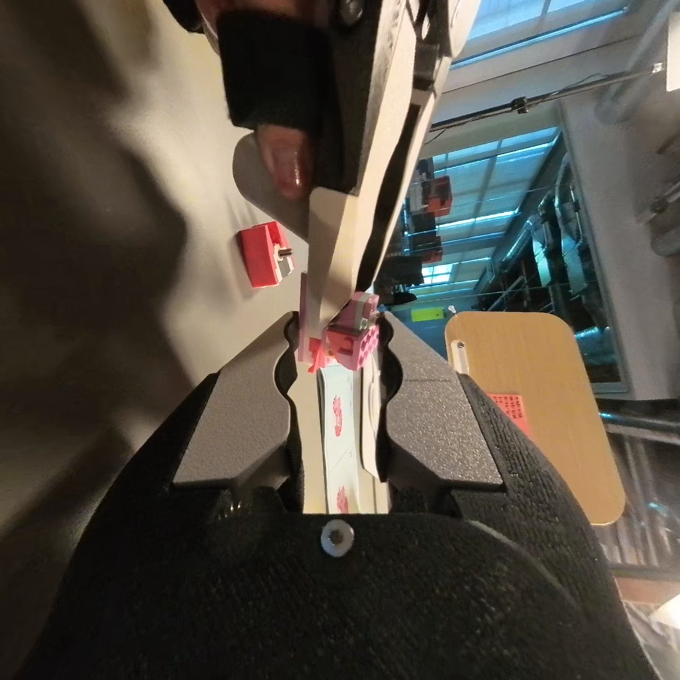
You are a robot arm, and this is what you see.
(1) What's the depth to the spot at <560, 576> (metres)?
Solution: 0.049 m from the camera.
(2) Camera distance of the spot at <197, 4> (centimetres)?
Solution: The camera is 9.4 cm from the spot at <197, 4>.
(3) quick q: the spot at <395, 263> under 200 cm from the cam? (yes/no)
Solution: No
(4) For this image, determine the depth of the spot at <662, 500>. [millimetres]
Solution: The spot at <662, 500> sits about 2602 mm away.
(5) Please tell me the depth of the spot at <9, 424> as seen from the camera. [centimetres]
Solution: Somewhere near 6.6 cm.
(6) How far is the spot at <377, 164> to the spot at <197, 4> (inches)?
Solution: Straight line: 3.2 in.
